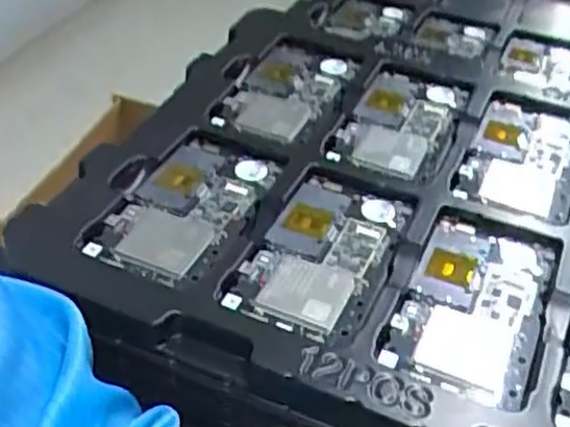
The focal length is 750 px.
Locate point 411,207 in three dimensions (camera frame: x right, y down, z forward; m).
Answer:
(0.076, -0.003, 0.447)

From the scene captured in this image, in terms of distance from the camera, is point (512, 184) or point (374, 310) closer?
point (374, 310)

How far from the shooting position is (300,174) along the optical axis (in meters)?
0.464

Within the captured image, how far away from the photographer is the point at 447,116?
542 mm

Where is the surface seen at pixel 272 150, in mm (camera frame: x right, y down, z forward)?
(-8, -41, 482)

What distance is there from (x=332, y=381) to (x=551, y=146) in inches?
10.41

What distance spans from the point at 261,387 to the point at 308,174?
161 millimetres

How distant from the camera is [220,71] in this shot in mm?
514

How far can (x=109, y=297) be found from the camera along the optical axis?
36.8 centimetres

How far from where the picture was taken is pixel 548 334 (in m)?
0.376

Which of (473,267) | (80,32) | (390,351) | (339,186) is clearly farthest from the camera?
(80,32)

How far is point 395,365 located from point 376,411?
3.3 cm

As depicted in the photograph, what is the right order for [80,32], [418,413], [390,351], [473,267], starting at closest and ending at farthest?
1. [418,413]
2. [390,351]
3. [473,267]
4. [80,32]

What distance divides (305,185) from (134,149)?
0.347ft

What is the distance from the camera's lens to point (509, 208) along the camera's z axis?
0.451m

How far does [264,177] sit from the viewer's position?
468 millimetres

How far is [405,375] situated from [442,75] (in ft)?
0.947

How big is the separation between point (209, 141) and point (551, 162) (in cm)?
22.9

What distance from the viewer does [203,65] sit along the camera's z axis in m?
0.510

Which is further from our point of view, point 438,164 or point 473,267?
point 438,164

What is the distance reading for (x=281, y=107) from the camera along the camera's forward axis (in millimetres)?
520

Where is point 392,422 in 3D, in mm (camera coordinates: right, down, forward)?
(47, 92, 329)

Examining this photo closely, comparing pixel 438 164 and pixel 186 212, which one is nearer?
pixel 186 212
